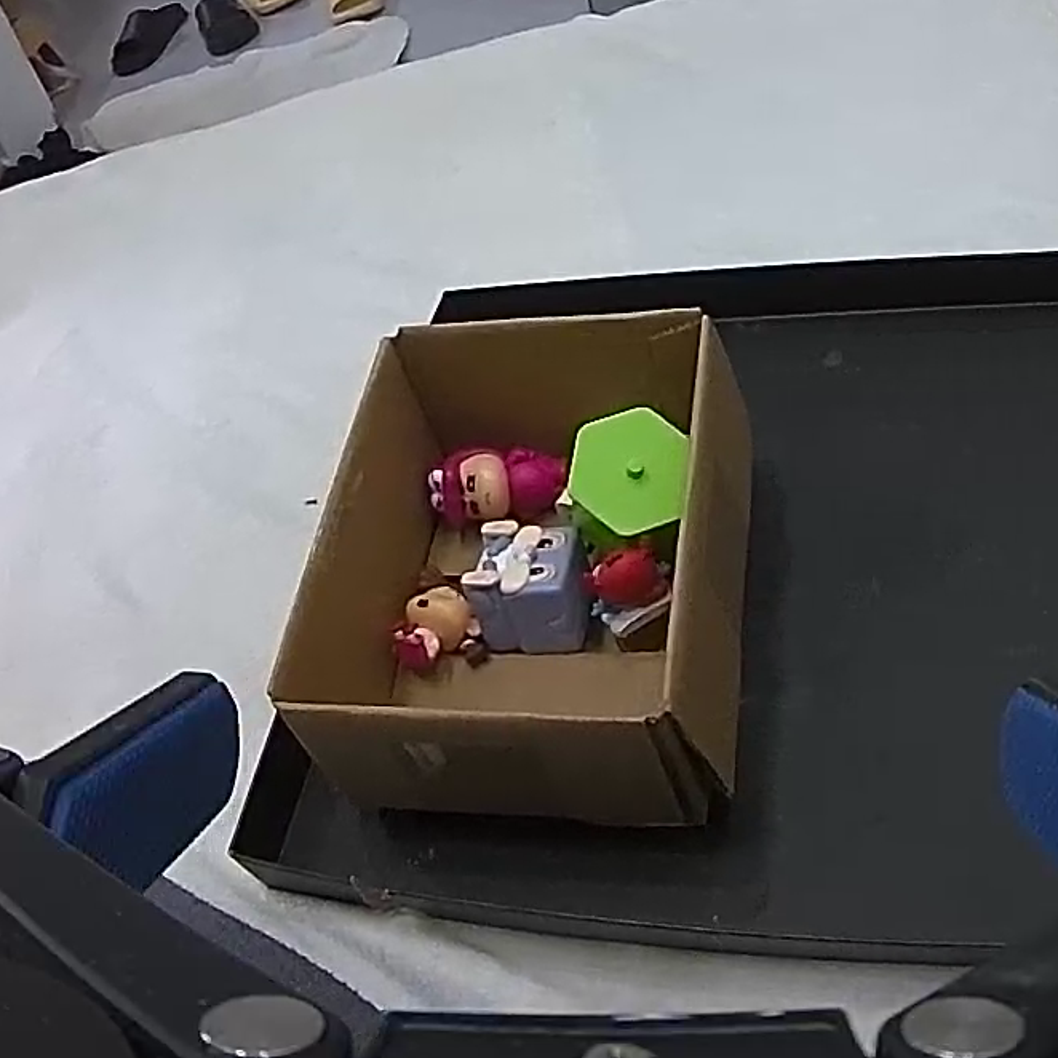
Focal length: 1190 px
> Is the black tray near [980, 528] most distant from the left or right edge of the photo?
left
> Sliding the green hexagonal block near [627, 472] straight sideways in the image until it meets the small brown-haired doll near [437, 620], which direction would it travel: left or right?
left
